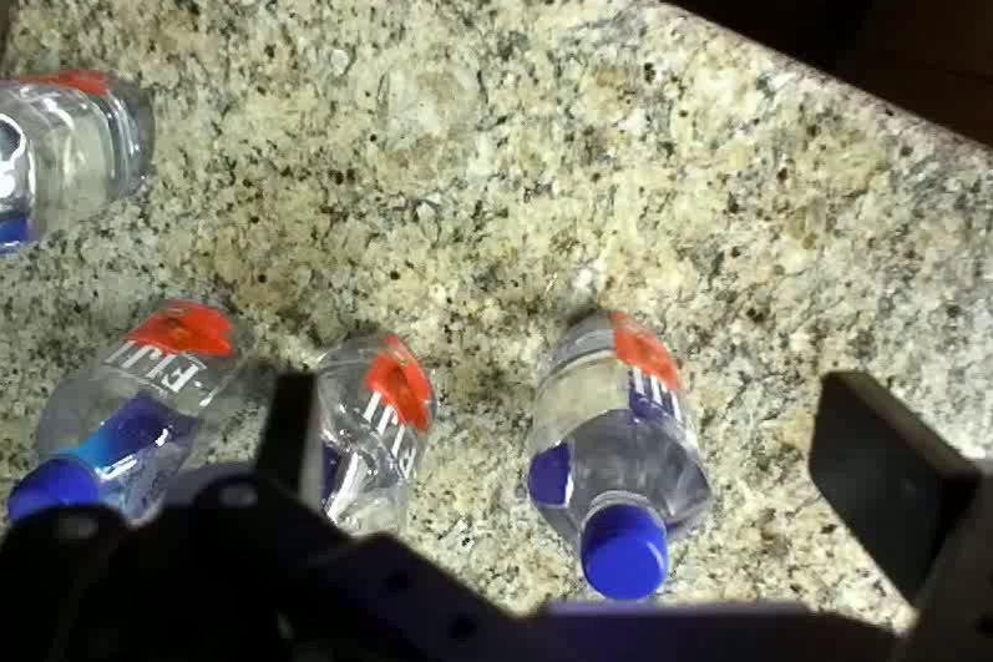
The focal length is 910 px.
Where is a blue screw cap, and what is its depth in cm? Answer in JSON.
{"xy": [622, 539], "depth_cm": 32.2}
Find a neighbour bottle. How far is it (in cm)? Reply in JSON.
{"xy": [133, 410], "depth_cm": 39.8}
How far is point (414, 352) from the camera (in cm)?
50.5
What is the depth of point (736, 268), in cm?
46.0
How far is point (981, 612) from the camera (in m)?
0.09
